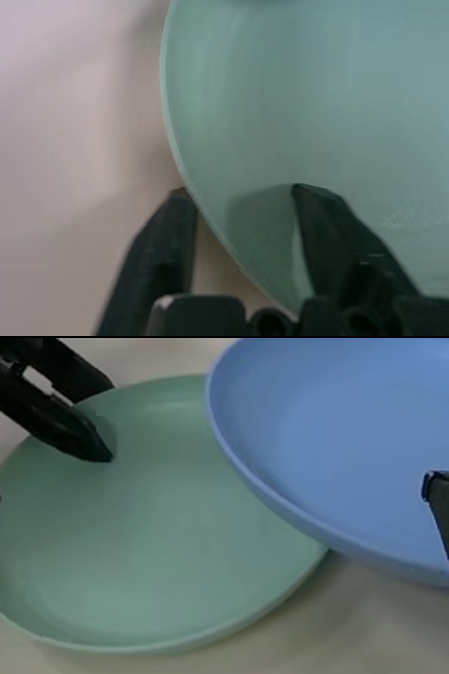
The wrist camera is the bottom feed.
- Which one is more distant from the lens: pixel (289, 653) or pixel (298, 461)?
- Pixel (298, 461).
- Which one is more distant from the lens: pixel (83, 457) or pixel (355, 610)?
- Pixel (83, 457).
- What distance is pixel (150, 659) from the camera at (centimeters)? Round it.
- 27 centimeters.
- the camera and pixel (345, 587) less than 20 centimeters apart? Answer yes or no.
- No.
